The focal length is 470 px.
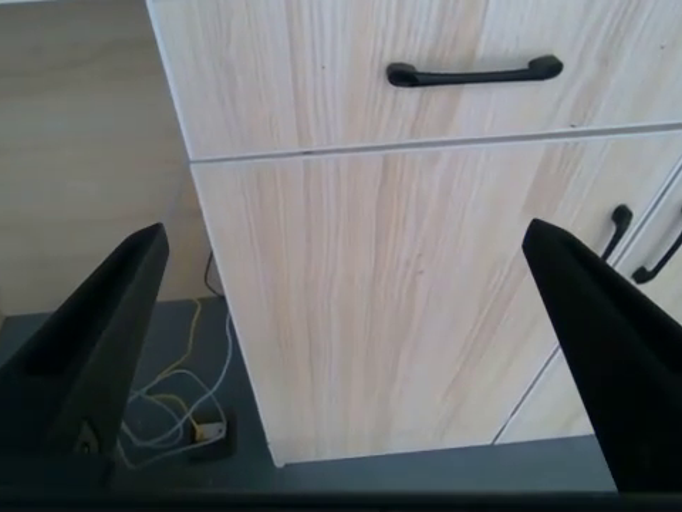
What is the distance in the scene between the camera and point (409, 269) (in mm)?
563

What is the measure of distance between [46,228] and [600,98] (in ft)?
3.534

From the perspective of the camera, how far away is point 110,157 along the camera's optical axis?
902 millimetres

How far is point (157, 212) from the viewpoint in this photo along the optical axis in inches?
40.50

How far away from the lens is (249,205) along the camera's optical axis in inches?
18.02

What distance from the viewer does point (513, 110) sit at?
16.55 inches

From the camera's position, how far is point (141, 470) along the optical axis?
1032 mm

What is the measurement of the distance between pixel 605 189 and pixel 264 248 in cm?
37.3

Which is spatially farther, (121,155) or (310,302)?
(121,155)

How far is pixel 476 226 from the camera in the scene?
52.3 cm

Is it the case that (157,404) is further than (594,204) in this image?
Yes

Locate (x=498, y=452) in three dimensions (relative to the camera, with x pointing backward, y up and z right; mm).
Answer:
(-997, -417, 330)

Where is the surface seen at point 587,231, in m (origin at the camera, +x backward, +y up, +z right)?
(-0.553, 0.029, 0.285)

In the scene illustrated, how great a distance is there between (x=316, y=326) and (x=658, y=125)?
432 millimetres

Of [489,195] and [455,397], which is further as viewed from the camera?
[455,397]

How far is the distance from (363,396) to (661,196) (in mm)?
513

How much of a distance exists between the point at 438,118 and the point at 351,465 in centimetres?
79.8

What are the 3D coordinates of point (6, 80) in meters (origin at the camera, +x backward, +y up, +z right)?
(-0.758, 0.301, -0.574)

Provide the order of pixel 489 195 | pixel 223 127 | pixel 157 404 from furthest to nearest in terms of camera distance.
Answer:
pixel 157 404 → pixel 489 195 → pixel 223 127

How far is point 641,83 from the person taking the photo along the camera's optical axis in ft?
1.384

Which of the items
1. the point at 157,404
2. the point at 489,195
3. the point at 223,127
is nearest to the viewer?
the point at 223,127

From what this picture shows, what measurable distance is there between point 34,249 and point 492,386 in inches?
41.18

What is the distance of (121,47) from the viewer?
749 millimetres
